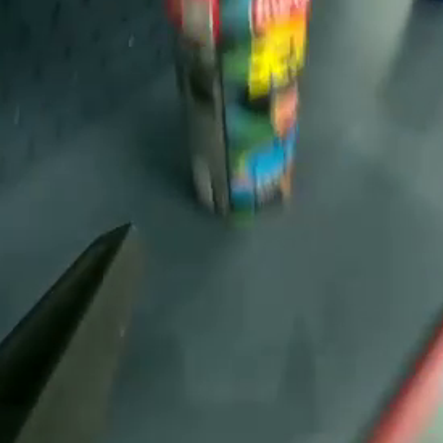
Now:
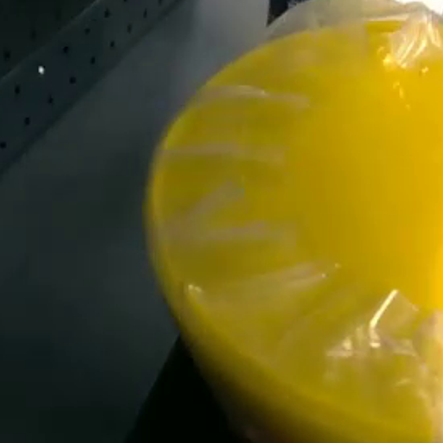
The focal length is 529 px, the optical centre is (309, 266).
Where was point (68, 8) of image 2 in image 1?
out of view
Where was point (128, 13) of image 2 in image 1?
out of view
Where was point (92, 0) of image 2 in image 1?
out of view
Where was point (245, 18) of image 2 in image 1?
out of view
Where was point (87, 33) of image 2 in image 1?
out of view
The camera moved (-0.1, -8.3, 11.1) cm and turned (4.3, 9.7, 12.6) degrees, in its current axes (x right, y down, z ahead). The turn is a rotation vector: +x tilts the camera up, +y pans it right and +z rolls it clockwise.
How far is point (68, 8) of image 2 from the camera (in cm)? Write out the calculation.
Same point in image 1: out of view, so can't triangulate
Estimated depth ≈ 35.6 cm
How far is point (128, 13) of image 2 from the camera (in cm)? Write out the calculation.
Same point in image 1: out of view, so can't triangulate
Estimated depth ≈ 42.5 cm
